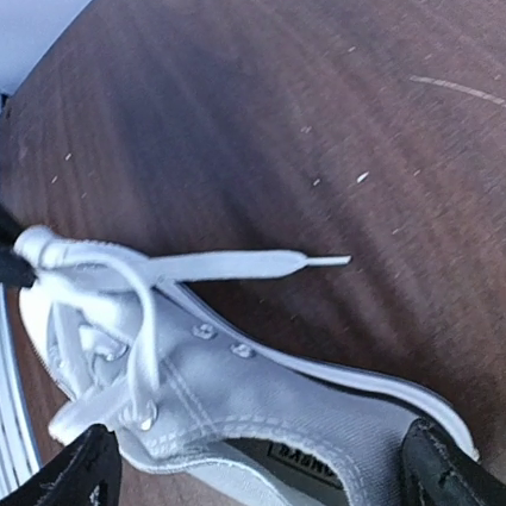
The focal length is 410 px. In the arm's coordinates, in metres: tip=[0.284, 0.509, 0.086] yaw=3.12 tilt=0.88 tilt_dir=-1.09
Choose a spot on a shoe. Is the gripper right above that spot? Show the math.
Shoe: at (297, 437)
Going straight down, the gripper lands at: (263, 446)
Gap right in the picture ≈ 0.009 m
Gap up in the picture ≈ 0.003 m
Picture right, in the arm's axes = (cos(yaw), sin(yaw)) = (cos(3.12), sin(3.12)) = (-1.000, 0.022)
Picture up, in the arm's axes = (-sin(yaw), cos(yaw)) = (-0.022, -1.000)
Move = gap right × picture right + gap up × picture up = 0.009 × (-1.000, 0.022) + 0.003 × (-0.022, -1.000) = (-0.009, -0.003) m
Goal = tip + move = (0.284, 0.509) + (-0.009, -0.003) = (0.275, 0.506) m
Length of the move = √((-0.009)² + (-0.003)²) = 0.009 m
Lined up (within 0.02 m)? 0.009 < 0.02, so yes
